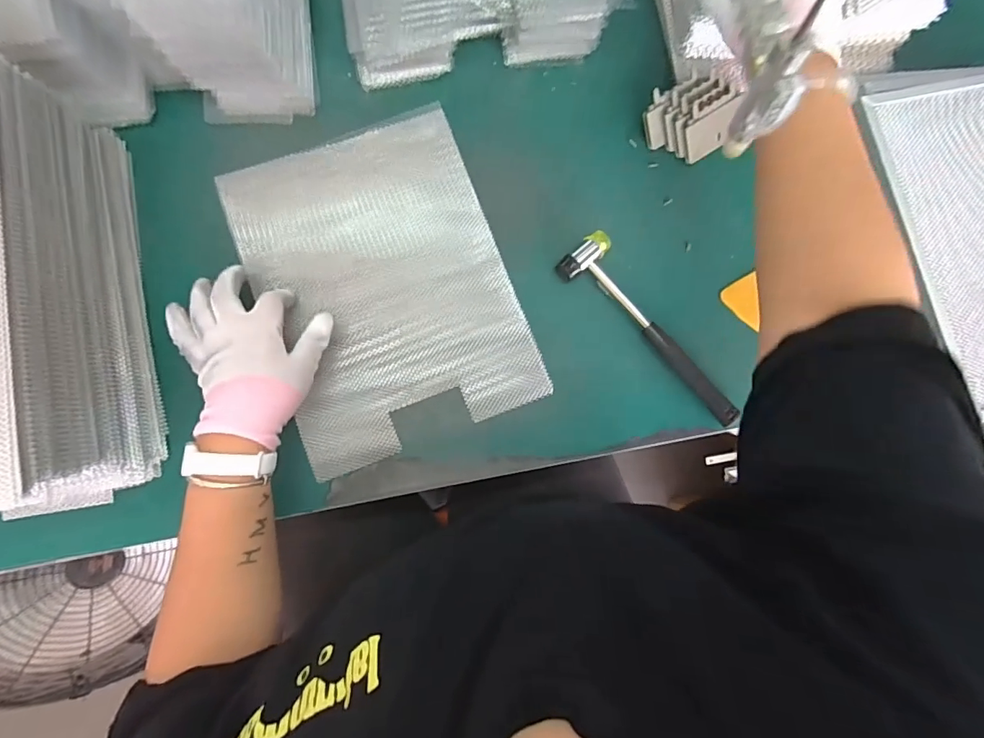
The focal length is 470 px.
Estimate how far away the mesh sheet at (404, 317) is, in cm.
48.8
